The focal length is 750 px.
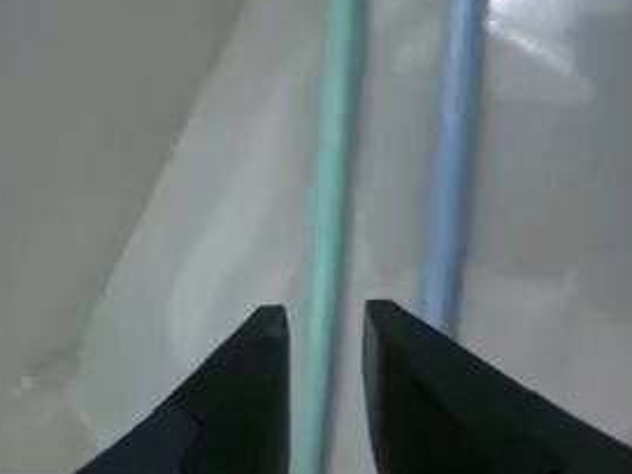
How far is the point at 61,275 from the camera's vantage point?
179mm

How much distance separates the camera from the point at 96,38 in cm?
14.0

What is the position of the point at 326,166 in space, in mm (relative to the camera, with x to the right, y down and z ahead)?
(2, -16, 175)

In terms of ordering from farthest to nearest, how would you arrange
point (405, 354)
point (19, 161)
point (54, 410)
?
point (54, 410)
point (19, 161)
point (405, 354)

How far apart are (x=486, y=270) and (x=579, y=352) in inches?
1.01

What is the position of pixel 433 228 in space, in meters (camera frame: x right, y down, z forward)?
(0.026, -0.002, 0.171)

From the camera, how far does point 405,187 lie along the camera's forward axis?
0.568 feet

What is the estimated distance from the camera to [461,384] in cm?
8.0

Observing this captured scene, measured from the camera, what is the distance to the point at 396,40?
0.550ft

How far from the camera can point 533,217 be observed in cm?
16.5

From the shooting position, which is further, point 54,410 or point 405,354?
point 54,410

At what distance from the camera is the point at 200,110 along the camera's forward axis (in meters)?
0.186

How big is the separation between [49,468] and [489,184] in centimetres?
15.2

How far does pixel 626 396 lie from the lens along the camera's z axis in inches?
6.53

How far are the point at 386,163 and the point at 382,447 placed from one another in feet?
0.290

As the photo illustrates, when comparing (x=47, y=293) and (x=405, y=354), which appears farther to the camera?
(x=47, y=293)

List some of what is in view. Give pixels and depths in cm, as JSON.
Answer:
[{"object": "blue pencil", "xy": [454, 82], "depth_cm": 16.3}, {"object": "teal pencil", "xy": [328, 175], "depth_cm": 17.5}]

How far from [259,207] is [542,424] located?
0.400ft
